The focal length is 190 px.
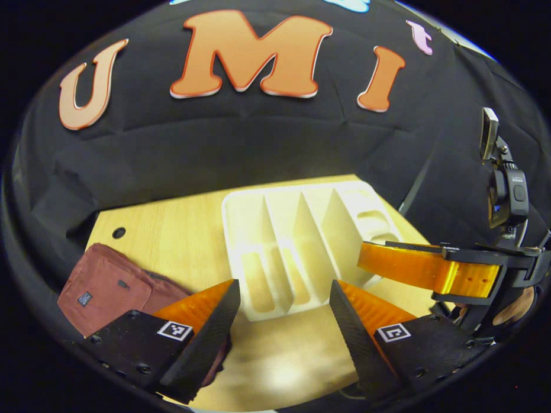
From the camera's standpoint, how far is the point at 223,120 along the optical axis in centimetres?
43.6

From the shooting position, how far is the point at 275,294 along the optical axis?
0.376 m

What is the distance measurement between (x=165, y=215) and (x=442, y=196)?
1465 mm

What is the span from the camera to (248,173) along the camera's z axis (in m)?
0.640

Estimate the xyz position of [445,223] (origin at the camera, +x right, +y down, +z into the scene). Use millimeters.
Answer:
(1122, 118, 873)

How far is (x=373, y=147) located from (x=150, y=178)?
2.792ft

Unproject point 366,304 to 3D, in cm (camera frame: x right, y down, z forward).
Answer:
(5.6, 7.0, 9.4)

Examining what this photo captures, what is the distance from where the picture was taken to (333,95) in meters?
0.453

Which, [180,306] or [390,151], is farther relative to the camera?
[390,151]

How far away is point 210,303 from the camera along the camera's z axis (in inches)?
3.89

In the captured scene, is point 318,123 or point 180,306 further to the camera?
point 318,123

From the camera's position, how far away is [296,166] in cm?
68.0

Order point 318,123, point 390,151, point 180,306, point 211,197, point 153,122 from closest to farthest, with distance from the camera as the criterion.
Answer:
1. point 180,306
2. point 153,122
3. point 318,123
4. point 211,197
5. point 390,151

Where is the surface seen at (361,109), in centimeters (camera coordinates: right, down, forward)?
(28.4, -37.1, 50.9)

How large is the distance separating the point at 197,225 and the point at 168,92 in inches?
16.89

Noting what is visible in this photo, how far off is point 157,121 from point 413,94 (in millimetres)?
874

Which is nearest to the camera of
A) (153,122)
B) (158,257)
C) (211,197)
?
(153,122)

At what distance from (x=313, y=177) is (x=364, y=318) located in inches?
28.44

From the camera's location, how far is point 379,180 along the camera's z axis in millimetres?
933

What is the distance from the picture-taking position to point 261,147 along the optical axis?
561 mm

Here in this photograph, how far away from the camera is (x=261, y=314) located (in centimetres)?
33.8

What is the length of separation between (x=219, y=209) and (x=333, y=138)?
47.6 cm

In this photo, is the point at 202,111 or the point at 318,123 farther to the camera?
the point at 318,123
